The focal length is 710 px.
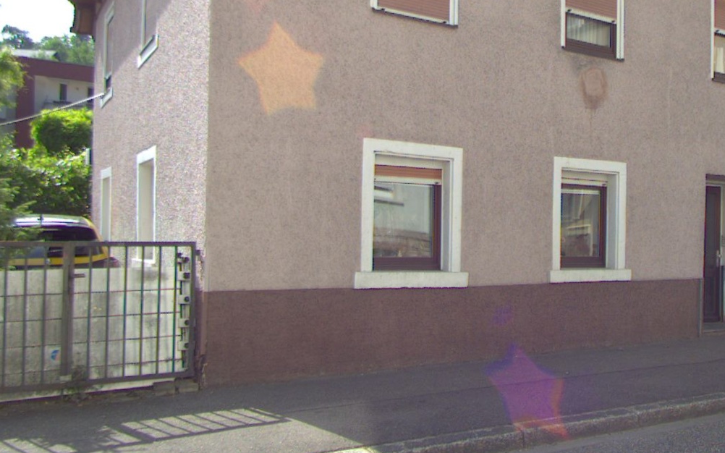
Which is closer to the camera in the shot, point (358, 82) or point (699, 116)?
point (358, 82)

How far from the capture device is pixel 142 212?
31.5 ft

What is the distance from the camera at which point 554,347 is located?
8.28 metres

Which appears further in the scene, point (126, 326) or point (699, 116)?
point (699, 116)

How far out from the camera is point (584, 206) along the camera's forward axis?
944 centimetres

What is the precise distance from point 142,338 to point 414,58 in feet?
12.3

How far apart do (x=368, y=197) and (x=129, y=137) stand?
3710 mm

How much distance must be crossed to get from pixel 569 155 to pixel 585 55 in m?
1.23

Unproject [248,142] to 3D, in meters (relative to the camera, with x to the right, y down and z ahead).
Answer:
(-1.04, -0.74, 6.73)

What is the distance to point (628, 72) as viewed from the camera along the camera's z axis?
29.2 ft

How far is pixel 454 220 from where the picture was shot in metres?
7.75

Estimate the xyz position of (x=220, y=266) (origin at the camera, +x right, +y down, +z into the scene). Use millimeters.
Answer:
(-1271, 349, 6614)

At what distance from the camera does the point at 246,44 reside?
6.70 metres

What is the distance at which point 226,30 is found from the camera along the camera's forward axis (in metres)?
6.63

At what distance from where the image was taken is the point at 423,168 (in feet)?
25.7

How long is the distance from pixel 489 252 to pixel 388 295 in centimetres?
136

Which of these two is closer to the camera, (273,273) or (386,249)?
(273,273)

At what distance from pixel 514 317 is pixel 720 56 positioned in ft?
17.3

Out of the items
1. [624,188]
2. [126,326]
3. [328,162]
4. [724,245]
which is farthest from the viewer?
[724,245]

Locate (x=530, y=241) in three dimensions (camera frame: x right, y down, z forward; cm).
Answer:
(198, 17, 825)

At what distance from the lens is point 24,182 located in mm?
19325

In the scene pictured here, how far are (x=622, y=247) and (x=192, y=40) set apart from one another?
5709 mm

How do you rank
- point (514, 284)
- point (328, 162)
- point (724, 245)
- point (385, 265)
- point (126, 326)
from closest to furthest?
point (126, 326) < point (328, 162) < point (385, 265) < point (514, 284) < point (724, 245)
